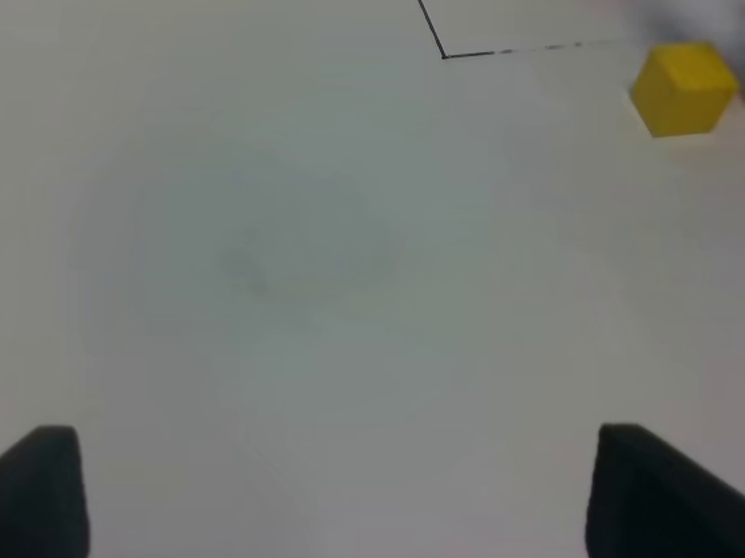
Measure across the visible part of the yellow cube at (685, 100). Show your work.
True span ≈ 5.4 cm
Edges: (681, 44), (688, 134)
Span in the image = √((688 - 681)² + (134 - 44)²) = 90 px
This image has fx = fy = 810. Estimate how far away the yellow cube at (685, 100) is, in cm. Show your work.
Distance from the camera = focal length × true span / span in the image = 810 × 5.4 / 90 = 48.6 cm
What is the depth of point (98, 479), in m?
0.363
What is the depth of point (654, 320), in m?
0.424
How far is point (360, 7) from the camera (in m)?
0.574
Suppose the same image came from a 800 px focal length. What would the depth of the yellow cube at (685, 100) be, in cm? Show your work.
Distance from the camera = focal length × true span / span in the image = 800 × 5.4 / 90 = 48.0 cm
